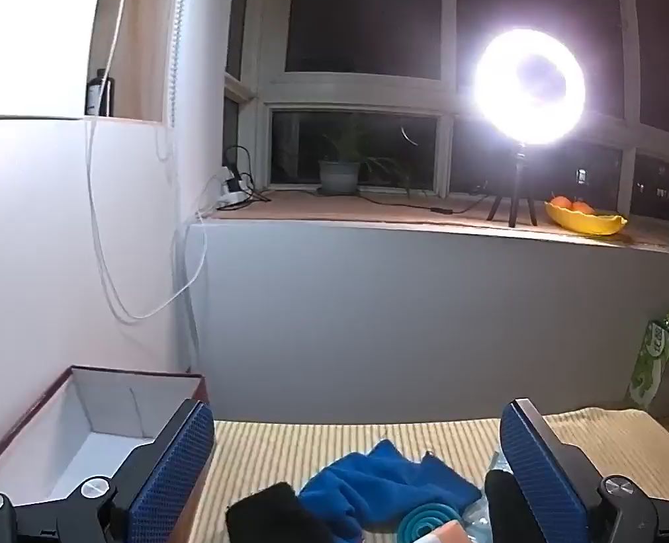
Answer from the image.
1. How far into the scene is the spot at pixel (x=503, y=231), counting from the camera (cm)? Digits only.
80.9
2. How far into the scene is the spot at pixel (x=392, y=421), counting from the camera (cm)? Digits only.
90.0
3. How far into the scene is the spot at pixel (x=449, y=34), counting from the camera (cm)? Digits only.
131.9
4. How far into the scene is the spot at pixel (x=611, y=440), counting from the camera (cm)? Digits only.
42.4
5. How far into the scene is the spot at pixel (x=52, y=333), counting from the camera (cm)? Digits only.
39.2
